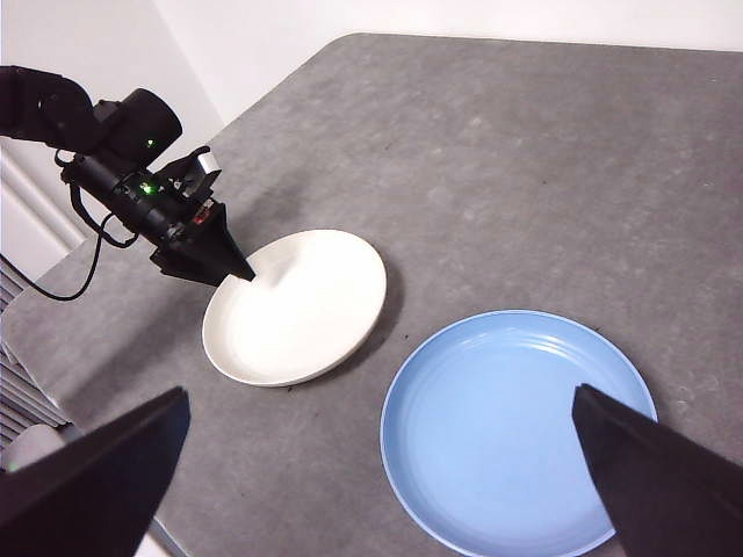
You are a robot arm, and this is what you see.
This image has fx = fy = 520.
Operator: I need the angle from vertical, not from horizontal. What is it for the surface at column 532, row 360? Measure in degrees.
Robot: ~79 degrees
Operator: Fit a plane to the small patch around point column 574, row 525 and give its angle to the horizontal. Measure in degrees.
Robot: ~22 degrees
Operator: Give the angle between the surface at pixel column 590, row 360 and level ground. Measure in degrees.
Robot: ~36 degrees
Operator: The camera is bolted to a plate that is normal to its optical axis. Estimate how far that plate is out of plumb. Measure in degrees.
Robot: ~45 degrees
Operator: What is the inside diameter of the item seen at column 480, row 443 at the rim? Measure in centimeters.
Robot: ~18.5 cm
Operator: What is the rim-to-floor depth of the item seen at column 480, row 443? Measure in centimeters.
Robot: ~2.4 cm
